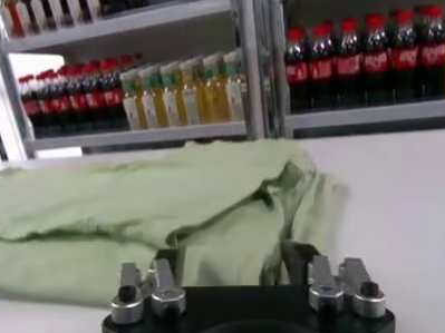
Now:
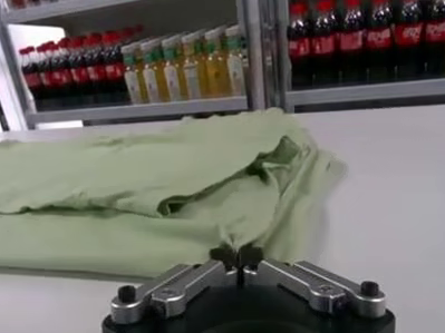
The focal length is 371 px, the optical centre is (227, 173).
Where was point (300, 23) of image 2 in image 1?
[297, 49]
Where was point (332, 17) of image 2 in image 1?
[329, 42]
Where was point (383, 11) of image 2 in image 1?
[378, 36]
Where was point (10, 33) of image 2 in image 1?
[10, 62]
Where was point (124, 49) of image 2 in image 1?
[123, 76]
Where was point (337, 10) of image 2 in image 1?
[333, 35]
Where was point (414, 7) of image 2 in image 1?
[409, 31]
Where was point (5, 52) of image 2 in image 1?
[4, 81]
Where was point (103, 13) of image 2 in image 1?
[102, 42]
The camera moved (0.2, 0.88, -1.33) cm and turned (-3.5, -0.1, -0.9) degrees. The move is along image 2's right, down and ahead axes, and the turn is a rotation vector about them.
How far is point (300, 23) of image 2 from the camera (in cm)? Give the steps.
In image 1: (297, 49)
Lens distortion: small
With the camera's turn undone = (297, 49) rotated by (3.5, 0.1, 0.9) degrees = (301, 24)
Parallax in x = 301 - 300 = 1 px, too small to triangulate
Estimated depth ≈ 103.0 cm
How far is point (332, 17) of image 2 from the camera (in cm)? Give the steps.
In image 1: (329, 42)
Lens distortion: small
With the camera's turn undone = (329, 42) rotated by (3.5, 0.1, 0.9) degrees = (334, 18)
Parallax in x = 334 - 332 = 2 px, too small to triangulate
Estimated depth ≈ 101.2 cm
